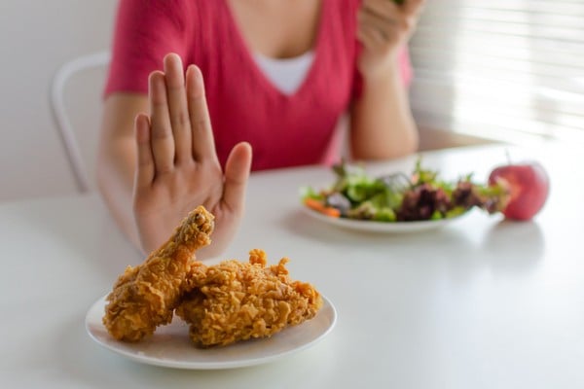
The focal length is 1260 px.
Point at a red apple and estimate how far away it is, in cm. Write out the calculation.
Position in the image: (523, 188)
Edges: (516, 163), (530, 218)
Span in pixels = √((530 − 516)² + (218 − 163)²) = 57 px
True span ≈ 6.4 cm
Depth = focal length × true span ÷ span in pixels = 1260 × 6.4 ÷ 57 = 141.5 cm
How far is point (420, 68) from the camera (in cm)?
239.0
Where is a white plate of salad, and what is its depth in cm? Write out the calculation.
Position in the image: (398, 199)
Edges: (301, 199), (507, 197)
Span in pixels = √((507 − 301)² + (199 − 197)²) = 206 px
True span ≈ 23.2 cm
Depth = focal length × true span ÷ span in pixels = 1260 × 23.2 ÷ 206 = 141.9 cm
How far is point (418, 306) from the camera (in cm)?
117.0
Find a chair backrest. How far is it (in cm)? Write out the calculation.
Position in the image: (80, 113)
Edges: (80, 56), (80, 191)
Span in pixels = 191 − 56 = 135 px
True span ≈ 25.7 cm
Depth = focal length × true span ÷ span in pixels = 1260 × 25.7 ÷ 135 = 239.9 cm
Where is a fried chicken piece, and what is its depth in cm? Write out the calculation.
Position in the image: (244, 300)
Edges: (176, 310), (318, 293)
Span in pixels = √((318 − 176)² + (310 − 293)²) = 143 px
True span ≈ 11.9 cm
Depth = focal length × true span ÷ span in pixels = 1260 × 11.9 ÷ 143 = 104.9 cm
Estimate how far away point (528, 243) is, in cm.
136.1
